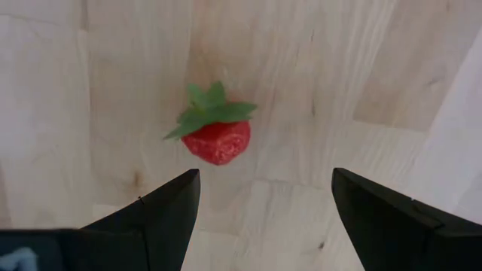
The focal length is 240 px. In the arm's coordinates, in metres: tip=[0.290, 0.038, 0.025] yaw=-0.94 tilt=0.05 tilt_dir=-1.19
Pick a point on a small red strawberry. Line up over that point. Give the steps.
Small red strawberry: pixel (216, 132)
Going straight down, the gripper lands at: (257, 146)
Gap right in the picture ≈ -0.023 m
Gap up in the picture ≈ 0.017 m
Picture right, in the arm's axes = (cos(yaw), sin(yaw)) = (cos(-0.94), sin(-0.94)) = (0.590, -0.808)
Picture up, in the arm's axes = (-sin(yaw), cos(yaw)) = (0.808, 0.590)
Move = gap right × picture right + gap up × picture up = -0.023 × (0.590, -0.808) + 0.017 × (0.808, 0.590) = (0.000, 0.029) m
Goal = tip + move = (0.290, 0.038) + (0.000, 0.029) = (0.290, 0.067) m
Distance to move = √(0.000² + 0.029²) = 0.029 m
Lined up before the move (within 0.02 m)? 0.029 ≥ 0.02, so no
